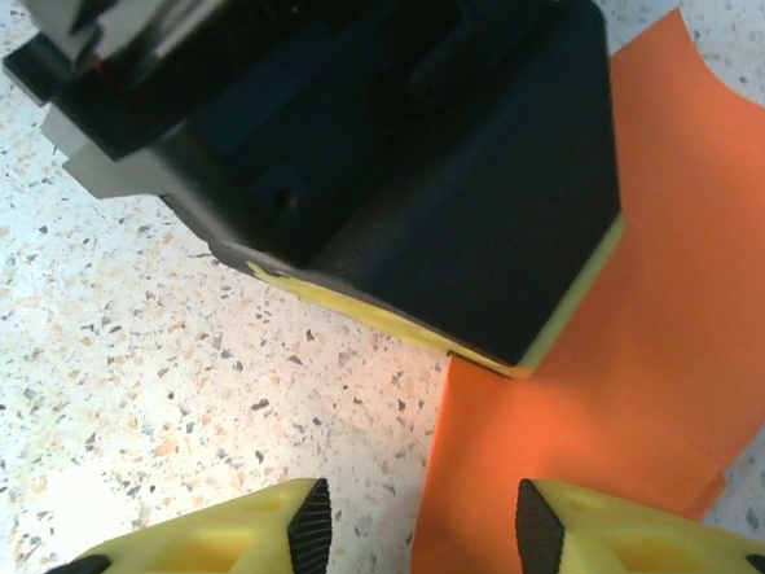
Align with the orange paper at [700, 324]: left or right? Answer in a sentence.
To center on the orange paper, the arm must translate right.
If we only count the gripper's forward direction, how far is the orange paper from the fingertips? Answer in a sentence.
The fingertips would draw level with the orange paper after a forward move of 5.4 cm.
